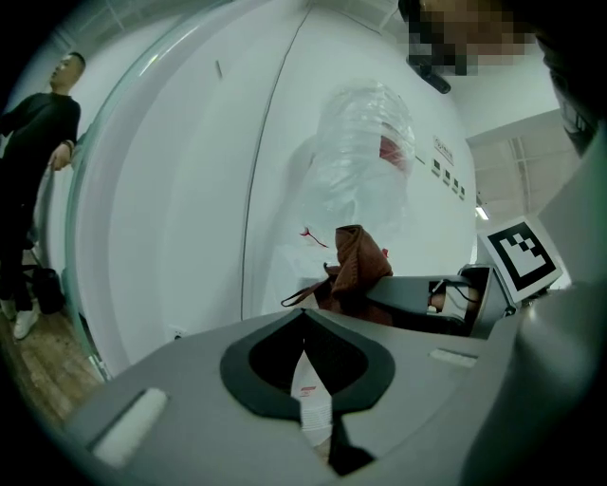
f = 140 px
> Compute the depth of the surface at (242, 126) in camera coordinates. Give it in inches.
Around 15.2in
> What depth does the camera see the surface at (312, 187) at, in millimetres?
Around 284mm
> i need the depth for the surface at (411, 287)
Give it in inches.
Around 3.9in
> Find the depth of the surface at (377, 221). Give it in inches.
Around 9.6in
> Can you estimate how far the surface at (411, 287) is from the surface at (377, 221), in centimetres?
Around 16.9cm
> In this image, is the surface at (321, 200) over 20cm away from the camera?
Yep
